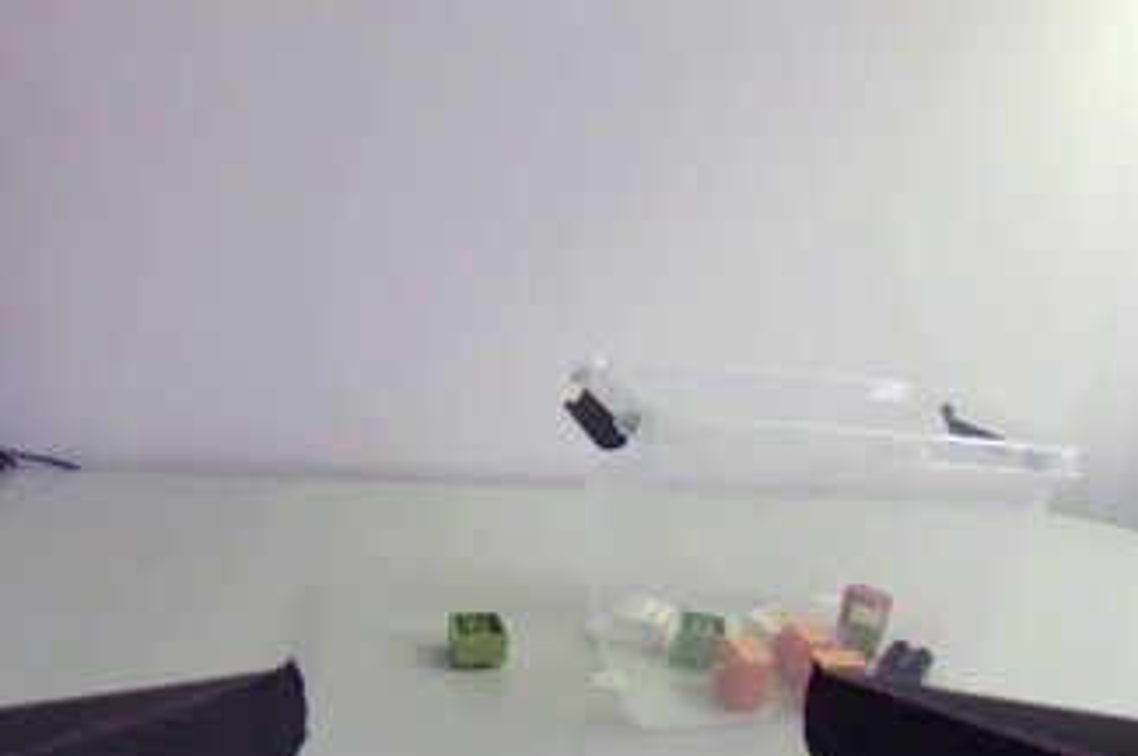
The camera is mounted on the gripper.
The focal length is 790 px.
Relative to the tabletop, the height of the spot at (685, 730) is 0.0 cm.
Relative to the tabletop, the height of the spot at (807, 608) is 7.6 cm.
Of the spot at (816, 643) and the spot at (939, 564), the spot at (816, 643) is lower.
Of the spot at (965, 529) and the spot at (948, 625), the spot at (948, 625) is lower.
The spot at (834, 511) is 13.4 cm above the tabletop.
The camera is 24.7 cm above the tabletop.
